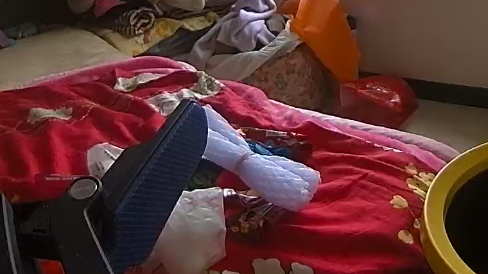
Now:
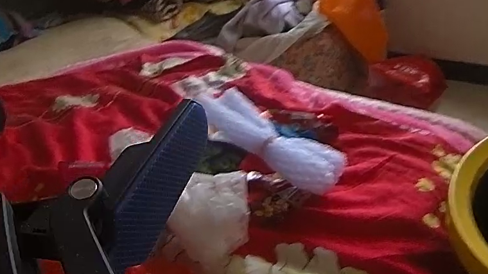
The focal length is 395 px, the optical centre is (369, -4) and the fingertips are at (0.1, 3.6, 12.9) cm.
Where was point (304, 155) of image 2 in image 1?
[279, 172]
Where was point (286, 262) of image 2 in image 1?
out of view
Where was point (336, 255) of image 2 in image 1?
[312, 270]
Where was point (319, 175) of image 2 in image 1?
[294, 192]
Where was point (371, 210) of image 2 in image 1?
[346, 226]
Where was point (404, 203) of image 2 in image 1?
[378, 219]
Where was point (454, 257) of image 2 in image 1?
[430, 272]
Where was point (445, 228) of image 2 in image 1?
[420, 243]
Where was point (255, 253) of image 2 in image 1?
[232, 268]
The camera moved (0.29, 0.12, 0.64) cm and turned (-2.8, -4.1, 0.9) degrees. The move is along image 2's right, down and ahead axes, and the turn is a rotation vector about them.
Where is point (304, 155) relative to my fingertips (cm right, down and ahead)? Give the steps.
In image 1: (279, 172)
Lens distortion: too large to triangulate
Depth by eye: about 31.8 cm
Right of the camera: about -5.6 cm
Down from the camera: about 13.8 cm
Offset = (right, down, depth) - fingertips = (-5.6, 13.8, 31.8) - (0.1, 3.6, 12.9) = (-5.7, 10.2, 18.9) cm
Would closing now pinch that exact spot? no
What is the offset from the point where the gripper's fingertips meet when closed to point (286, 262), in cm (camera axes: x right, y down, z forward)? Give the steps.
In image 1: out of view, so can't triangulate
Depth by eye: about 25.1 cm
Right of the camera: about -6.4 cm
Down from the camera: about 20.8 cm
Offset = (right, down, depth) - fingertips = (-6.4, 20.8, 25.1) - (0.1, 3.6, 12.9) = (-6.5, 17.2, 12.2) cm
Would closing now pinch that exact spot? no
